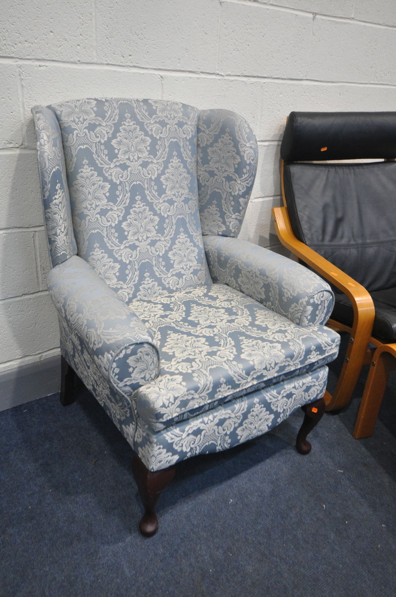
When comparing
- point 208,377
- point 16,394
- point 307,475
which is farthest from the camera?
point 16,394

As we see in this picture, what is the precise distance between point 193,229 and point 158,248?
0.15 metres

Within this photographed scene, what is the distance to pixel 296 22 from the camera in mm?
1531

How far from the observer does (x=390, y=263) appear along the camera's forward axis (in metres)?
1.65

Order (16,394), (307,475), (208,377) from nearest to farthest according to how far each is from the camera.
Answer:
(208,377), (307,475), (16,394)

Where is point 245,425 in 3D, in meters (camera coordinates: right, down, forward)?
(0.11, 0.31, 1.03)

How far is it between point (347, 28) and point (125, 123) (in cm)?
104

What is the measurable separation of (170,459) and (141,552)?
0.26m

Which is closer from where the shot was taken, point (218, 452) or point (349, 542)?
point (349, 542)

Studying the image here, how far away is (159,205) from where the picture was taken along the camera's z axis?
1325 millimetres

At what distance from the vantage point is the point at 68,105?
3.76 ft

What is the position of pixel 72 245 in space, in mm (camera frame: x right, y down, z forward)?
(-347, -147, 1187)

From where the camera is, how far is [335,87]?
1.74 metres

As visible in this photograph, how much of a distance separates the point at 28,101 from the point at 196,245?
2.08 ft

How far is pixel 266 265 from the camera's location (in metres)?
1.25

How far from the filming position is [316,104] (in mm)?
1729

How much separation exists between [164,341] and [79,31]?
0.88 meters

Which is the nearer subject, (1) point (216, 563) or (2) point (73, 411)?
(1) point (216, 563)

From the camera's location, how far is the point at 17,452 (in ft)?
4.14

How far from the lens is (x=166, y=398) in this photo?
87 centimetres

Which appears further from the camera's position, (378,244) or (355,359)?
(378,244)

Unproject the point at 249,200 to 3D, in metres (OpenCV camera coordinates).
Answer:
(0.20, -0.39, 1.69)

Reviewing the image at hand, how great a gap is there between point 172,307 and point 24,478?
2.04 ft
